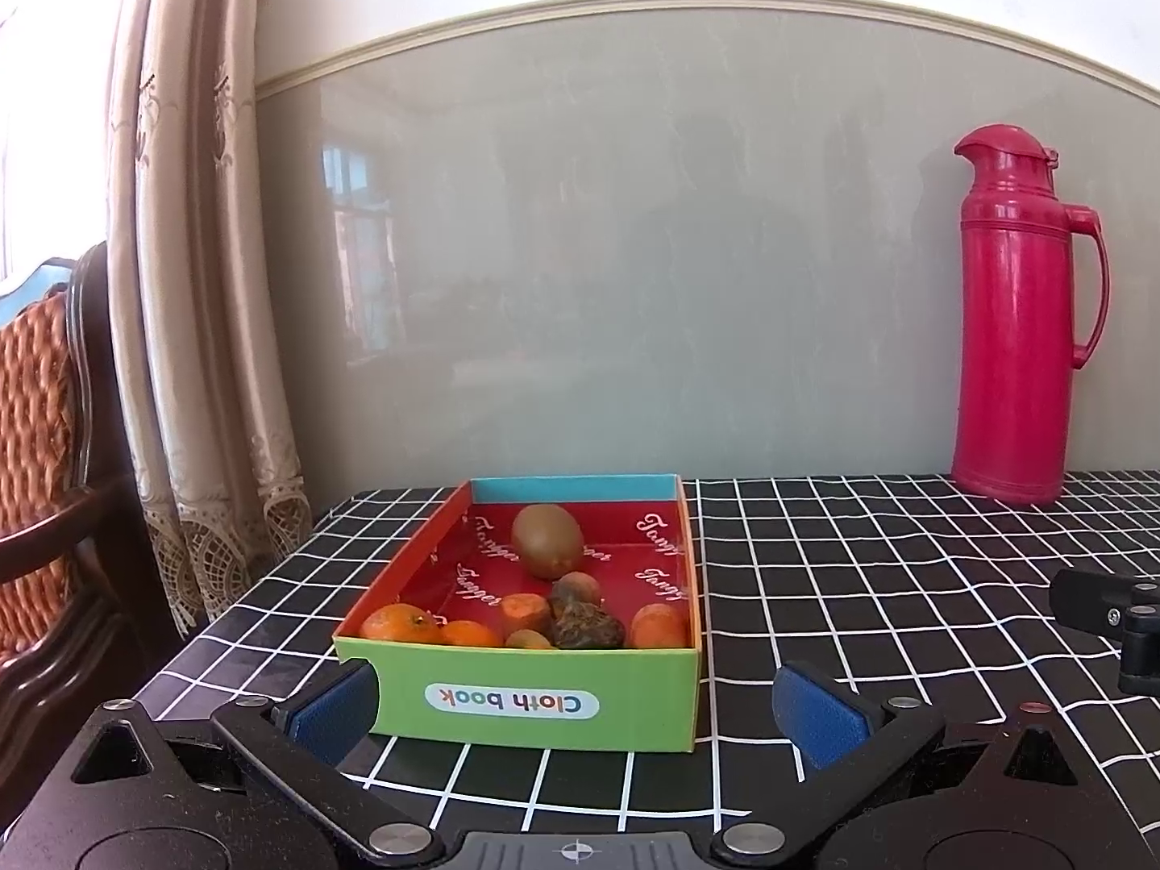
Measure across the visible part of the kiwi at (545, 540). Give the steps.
Actual size ≈ 4.7 cm
Edge pixels: (517, 554), (578, 525)
Size in pixels = √((578 - 517)² + (554 - 525)²) = 68 px
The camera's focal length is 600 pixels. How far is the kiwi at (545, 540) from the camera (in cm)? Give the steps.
Depth = focal length · actual size / size in pixels = 600 · 4.7 / 68 = 41.5 cm
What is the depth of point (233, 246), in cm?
54.9
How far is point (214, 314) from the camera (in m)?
0.57
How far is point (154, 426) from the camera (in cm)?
55.6
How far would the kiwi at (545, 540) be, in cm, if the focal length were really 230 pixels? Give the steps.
Depth = focal length · actual size / size in pixels = 230 · 4.7 / 68 = 15.9 cm
